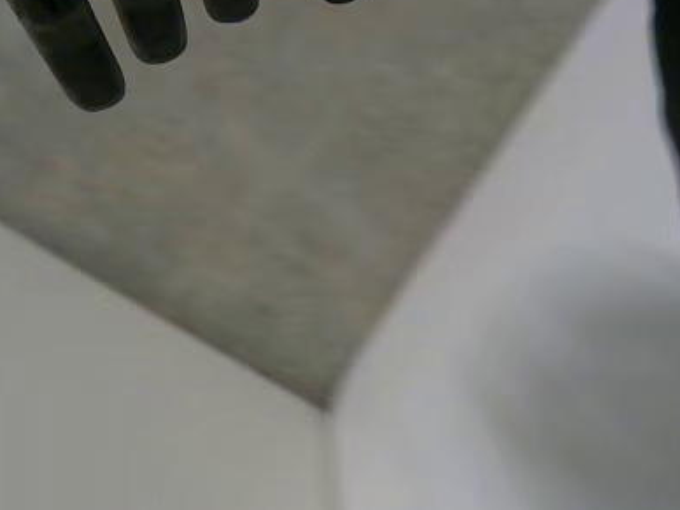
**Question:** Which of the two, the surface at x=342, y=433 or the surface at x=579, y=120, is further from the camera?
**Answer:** the surface at x=342, y=433

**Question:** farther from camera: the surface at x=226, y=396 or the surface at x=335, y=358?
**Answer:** the surface at x=335, y=358

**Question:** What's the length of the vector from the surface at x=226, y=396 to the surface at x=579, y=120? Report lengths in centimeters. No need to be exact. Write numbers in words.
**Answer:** twenty-nine centimetres

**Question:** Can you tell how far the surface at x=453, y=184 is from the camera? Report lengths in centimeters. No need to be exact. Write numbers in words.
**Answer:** fifty-two centimetres

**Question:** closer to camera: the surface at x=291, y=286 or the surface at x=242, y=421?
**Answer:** the surface at x=242, y=421

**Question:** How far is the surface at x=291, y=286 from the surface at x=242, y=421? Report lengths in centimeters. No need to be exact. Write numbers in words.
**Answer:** thirteen centimetres

